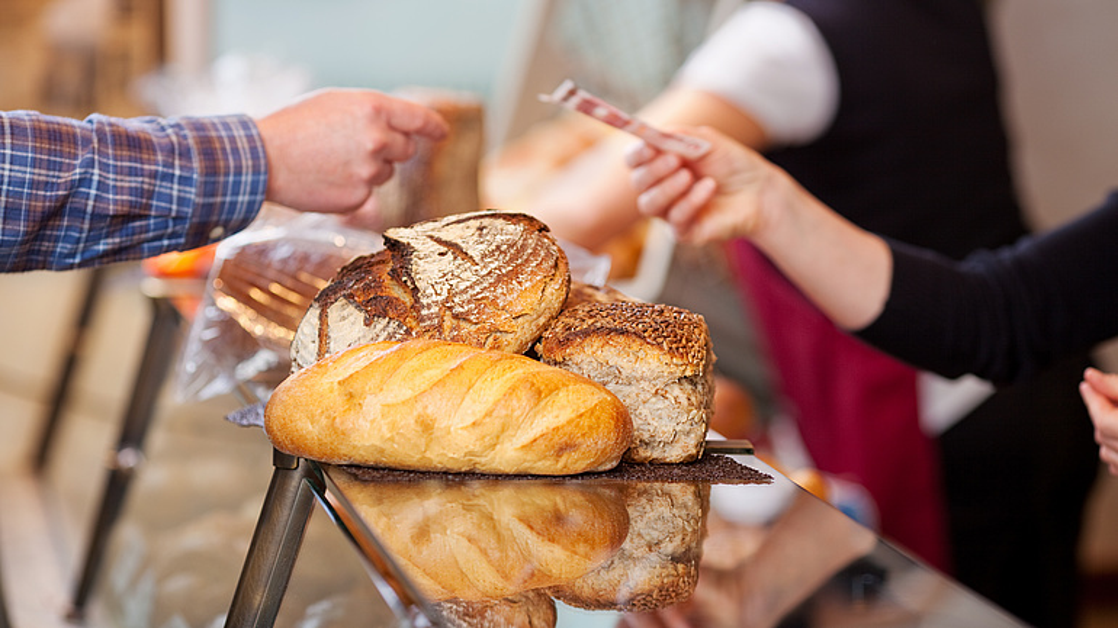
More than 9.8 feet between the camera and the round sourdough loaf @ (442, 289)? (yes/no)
No.

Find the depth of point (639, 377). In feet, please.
4 feet.

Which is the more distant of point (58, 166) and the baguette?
Point (58, 166).

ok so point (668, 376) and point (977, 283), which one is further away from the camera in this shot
Point (977, 283).

